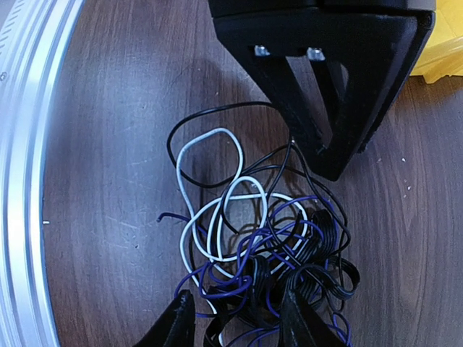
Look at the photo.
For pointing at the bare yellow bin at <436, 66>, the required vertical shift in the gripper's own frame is up.
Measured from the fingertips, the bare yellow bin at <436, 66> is 22.3 centimeters away.
